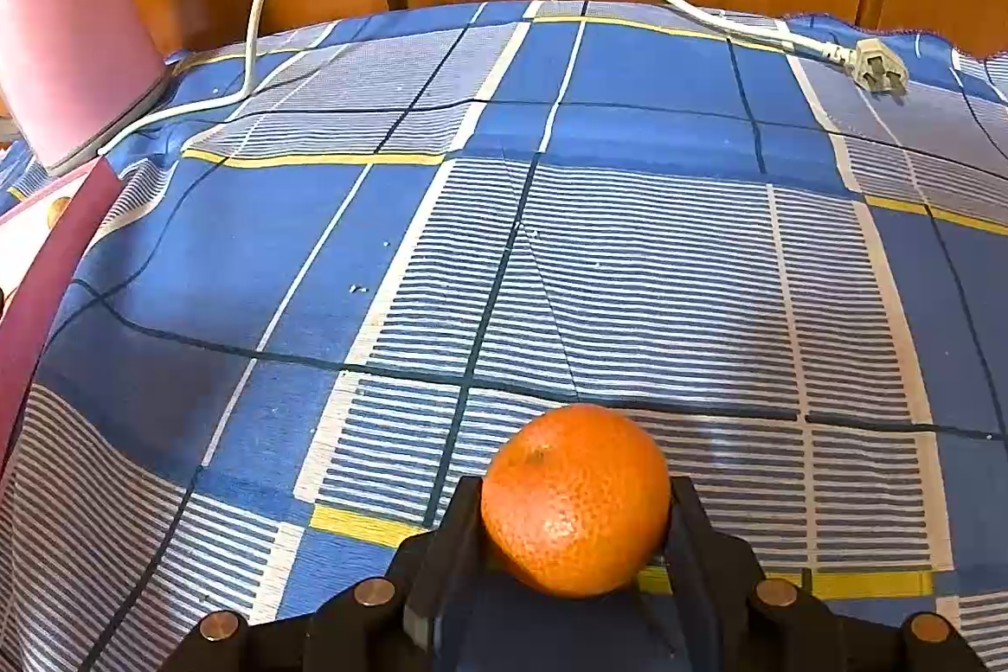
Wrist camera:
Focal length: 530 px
Depth-wise, the plug at [880, 67] or the blue checked tablecloth at [672, 231]: which comes first? Tell me briefly.
Answer:
The closer one is the blue checked tablecloth.
How wide should I open the fingers to get around the tangerine at [577, 482]? No need to be exact. Tell me briefly.
Answer:
About 37 mm across.
Q: distance between the blue checked tablecloth at [672, 231] and the tangerine at [577, 482]? No need to be exact. Tell me briefly.
Answer:
Close to 116 mm.
In this picture, how far from the camera is the tangerine at [577, 482]? No need to be exact. Tell me briefly.
Answer:
That's 95 mm.
